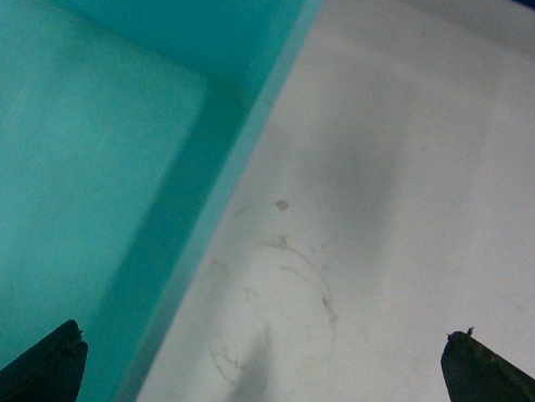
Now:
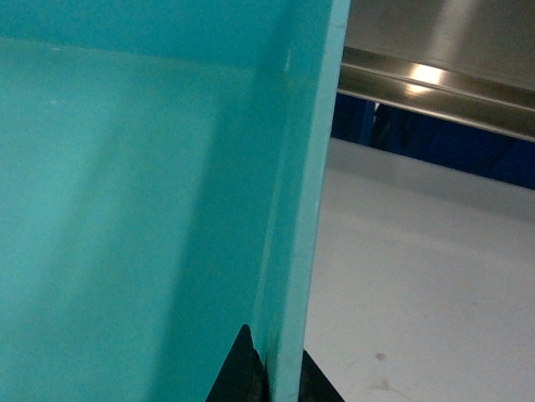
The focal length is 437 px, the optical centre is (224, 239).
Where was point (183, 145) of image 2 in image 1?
out of view
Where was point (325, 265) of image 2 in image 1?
[351, 124]
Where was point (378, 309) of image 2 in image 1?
[415, 191]
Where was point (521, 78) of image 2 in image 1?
out of view
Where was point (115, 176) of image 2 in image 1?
out of view
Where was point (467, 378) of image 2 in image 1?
[514, 289]
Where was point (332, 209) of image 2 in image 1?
[369, 47]
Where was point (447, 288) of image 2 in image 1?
[506, 173]
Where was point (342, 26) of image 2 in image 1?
moved
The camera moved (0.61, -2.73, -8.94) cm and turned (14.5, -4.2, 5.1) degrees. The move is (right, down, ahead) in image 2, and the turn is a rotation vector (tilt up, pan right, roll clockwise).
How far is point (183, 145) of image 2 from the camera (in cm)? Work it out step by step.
Match in image 1: out of view, so can't triangulate
Depth by eye ≈ 19.7 cm
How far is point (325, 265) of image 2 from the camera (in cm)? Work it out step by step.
Match in image 1: (351, 124)
Lens distortion: small
Corrected for the turn = (351, 124) rotated by (-14.5, 4.2, -5.1) degrees = (375, 224)
Disparity in x = 375 − 325 = 50 px
Pixels from centre = 375 − 224 = 151 px
Depth = (focal length × move right − pixels from centre × move ahead) / disparity = (437 × 0.61 − 151 × (-8.94)) / 50 = (266.57 − (-1349.94)) / 50 = 1616.51 / 50 = 32.3 cm
